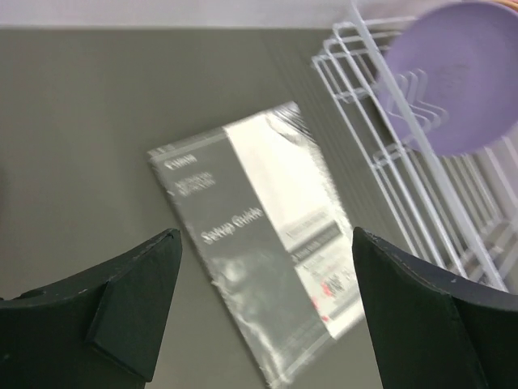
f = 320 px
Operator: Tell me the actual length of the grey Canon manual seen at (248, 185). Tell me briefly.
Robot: Best guess, 260 mm.
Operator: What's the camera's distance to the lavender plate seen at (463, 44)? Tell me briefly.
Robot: Looks like 427 mm.
